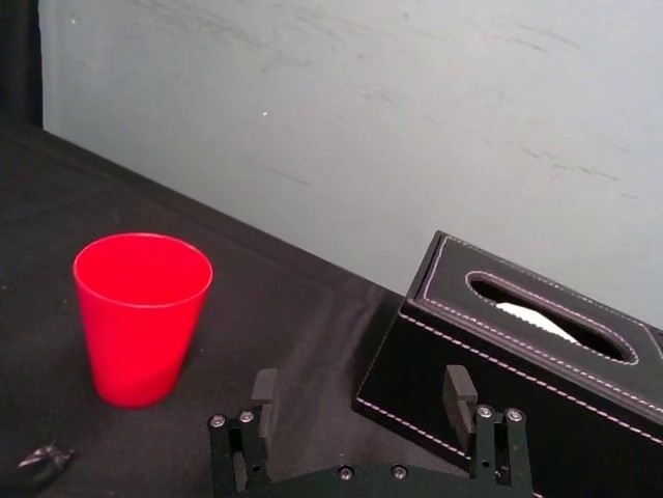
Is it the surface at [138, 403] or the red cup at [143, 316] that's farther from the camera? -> The surface at [138, 403].
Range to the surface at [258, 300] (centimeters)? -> Around 34.0 centimeters.
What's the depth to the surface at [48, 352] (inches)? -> Around 9.4 inches.
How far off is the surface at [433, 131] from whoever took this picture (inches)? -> Around 24.4 inches.
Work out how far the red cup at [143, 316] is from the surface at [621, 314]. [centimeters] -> Around 32.8 centimeters.
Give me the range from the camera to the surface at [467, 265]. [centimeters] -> Around 29.0 centimeters.
